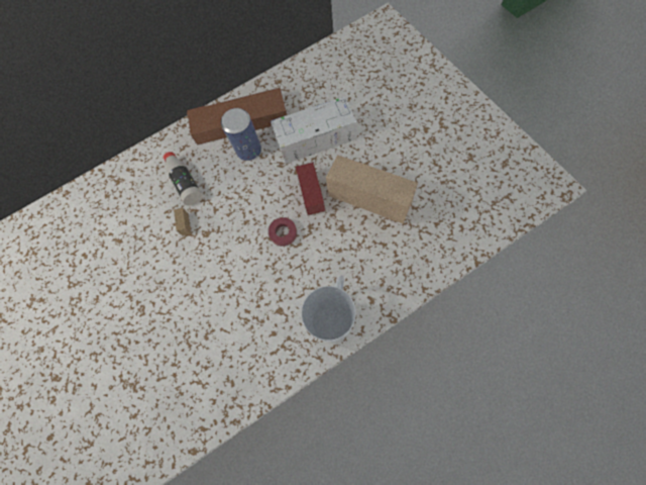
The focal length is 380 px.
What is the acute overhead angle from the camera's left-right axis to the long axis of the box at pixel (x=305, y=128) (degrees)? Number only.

19

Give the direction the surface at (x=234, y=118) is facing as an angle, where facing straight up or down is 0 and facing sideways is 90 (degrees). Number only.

0

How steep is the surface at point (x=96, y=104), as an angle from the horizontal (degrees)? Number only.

90

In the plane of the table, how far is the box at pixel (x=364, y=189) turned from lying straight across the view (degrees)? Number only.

25

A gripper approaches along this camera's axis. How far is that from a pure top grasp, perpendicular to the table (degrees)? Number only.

21

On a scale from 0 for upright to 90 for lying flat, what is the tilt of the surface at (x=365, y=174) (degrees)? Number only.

90

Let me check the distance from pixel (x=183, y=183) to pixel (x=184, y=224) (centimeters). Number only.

10.0

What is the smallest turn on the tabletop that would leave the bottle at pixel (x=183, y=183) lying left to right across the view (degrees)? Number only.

58

